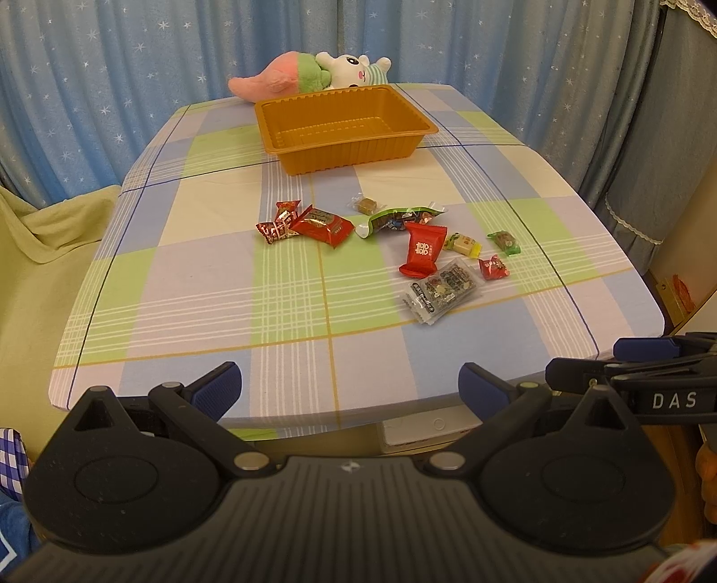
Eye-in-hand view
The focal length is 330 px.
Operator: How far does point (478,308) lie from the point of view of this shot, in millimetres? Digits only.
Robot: 343
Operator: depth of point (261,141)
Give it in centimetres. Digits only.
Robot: 58.8
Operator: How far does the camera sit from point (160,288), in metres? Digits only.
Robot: 0.363
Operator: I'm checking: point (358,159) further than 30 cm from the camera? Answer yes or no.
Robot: yes
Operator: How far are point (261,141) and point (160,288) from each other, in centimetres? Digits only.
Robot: 36.5
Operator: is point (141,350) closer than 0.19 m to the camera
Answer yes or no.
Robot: no
